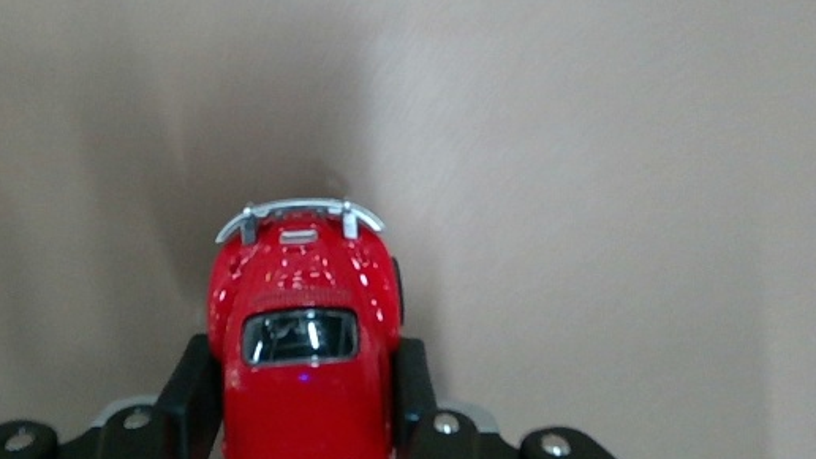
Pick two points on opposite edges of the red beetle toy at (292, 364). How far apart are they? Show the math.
Physical span ≈ 3.8 cm
Edge pixels: (220, 364), (391, 364)
Span in the image = 391 - 220 = 171 px
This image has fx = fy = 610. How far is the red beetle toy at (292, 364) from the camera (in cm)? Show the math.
Distance from the camera = focal length · physical span / span in the image = 610 · 3.8 / 171 = 13.6 cm
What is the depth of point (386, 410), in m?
0.134
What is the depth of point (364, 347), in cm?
13.0
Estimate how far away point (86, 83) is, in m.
0.165
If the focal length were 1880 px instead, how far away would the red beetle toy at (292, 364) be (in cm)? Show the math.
Distance from the camera = focal length · physical span / span in the image = 1880 · 3.8 / 171 = 41.8 cm
